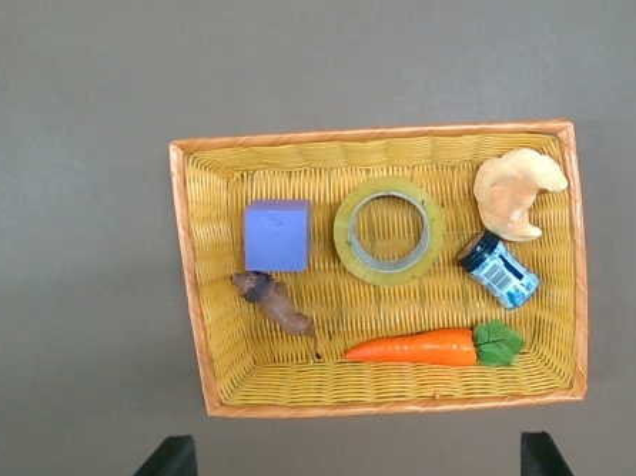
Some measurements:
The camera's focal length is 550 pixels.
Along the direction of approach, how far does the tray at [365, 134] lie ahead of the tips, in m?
About 0.380 m along the axis.
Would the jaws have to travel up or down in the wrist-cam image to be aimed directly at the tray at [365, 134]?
In the picture, up.
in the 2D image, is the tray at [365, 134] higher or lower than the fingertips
In the 2D image, the tray at [365, 134] appears higher than the fingertips.
